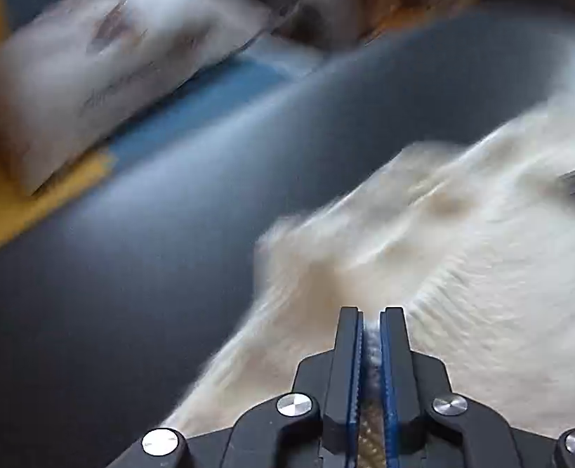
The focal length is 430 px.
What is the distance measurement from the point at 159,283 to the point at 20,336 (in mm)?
92

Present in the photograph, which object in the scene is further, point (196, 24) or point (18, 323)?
point (196, 24)

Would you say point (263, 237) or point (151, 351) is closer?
point (151, 351)

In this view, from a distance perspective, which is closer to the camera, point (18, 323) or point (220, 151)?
point (18, 323)

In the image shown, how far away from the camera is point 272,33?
79.7cm

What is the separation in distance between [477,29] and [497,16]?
82 millimetres

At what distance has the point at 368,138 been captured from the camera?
1.019 feet

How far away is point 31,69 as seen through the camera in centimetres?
55.8

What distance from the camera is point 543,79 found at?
0.387 meters

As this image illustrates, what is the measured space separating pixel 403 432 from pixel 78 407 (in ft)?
0.562

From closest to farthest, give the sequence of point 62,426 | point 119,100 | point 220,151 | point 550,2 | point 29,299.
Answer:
point 62,426, point 29,299, point 220,151, point 119,100, point 550,2

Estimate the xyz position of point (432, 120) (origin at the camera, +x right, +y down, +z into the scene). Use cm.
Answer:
(11.6, -9.2, 32.7)

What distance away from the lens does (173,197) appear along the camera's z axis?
27.0 centimetres

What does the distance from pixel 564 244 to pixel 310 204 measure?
150 mm

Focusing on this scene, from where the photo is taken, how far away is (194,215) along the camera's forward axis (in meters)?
0.260

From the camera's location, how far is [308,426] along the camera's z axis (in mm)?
82

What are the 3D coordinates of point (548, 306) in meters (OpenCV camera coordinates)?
(0.119, 0.036, 0.172)

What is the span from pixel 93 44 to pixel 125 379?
1.967 feet

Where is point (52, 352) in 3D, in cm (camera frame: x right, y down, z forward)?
(-12.8, 6.4, 20.1)

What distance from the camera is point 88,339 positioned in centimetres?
20.7

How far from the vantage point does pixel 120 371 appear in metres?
0.196

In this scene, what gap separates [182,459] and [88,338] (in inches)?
6.28

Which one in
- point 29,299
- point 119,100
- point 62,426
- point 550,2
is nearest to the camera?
point 62,426
